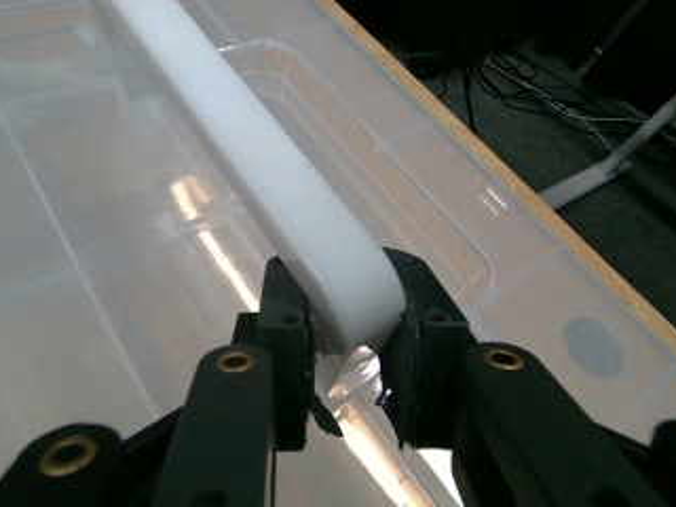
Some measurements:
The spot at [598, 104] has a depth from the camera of 1.824 m.
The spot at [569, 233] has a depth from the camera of 0.429 m.
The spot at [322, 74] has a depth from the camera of 0.452 m.
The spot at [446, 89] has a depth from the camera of 1.655 m.
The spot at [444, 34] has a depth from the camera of 1.508 m.
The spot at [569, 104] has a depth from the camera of 1.776 m.
